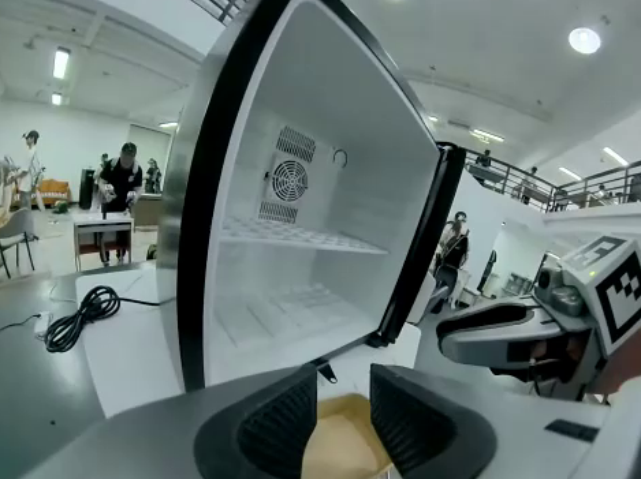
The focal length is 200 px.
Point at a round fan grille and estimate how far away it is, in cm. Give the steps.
Location: (290, 176)
Edge pixels: (289, 161), (289, 201)
Apparent size = 201 - 161 = 40 px
True size: about 7.7 cm
Depth = focal length * true size / apparent size = 200 * 7.7 / 40 = 38.5 cm
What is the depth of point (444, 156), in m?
0.37
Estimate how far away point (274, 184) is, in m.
0.36
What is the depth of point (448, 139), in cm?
487.2
